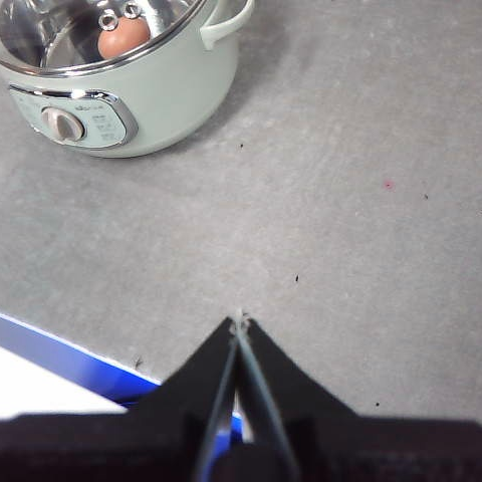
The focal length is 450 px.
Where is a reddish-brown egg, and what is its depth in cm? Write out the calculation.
Pixel: (122, 39)
Opposite edges: (98, 48), (145, 23)
Size in pixels = √((145 - 98)² + (48 - 23)²) = 53 px
Actual size ≈ 5.6 cm
Depth = focal length · actual size / size in pixels = 450 · 5.6 / 53 = 47.5 cm
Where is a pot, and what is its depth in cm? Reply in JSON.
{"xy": [114, 95], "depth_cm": 39.8}
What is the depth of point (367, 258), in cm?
41.4
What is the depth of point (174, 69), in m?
0.405
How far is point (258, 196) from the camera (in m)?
0.458
